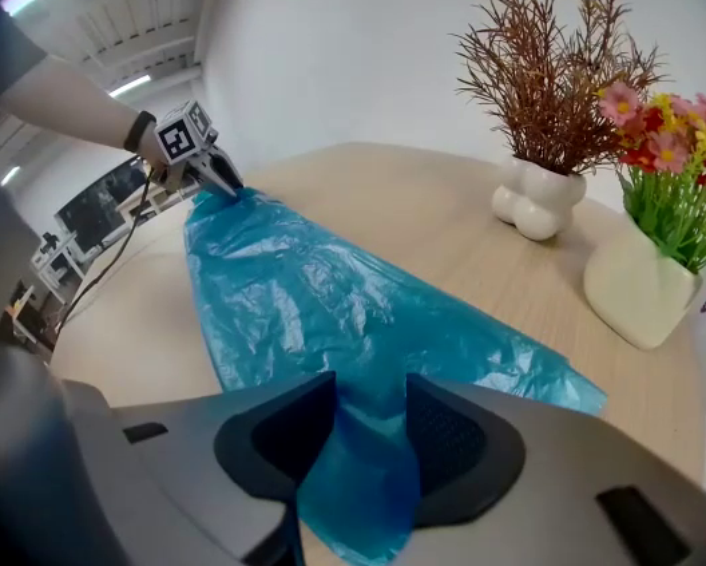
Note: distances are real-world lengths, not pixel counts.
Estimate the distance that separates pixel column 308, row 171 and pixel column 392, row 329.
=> 18 in
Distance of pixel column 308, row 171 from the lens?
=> 18 in
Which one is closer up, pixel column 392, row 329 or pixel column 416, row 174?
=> pixel column 392, row 329
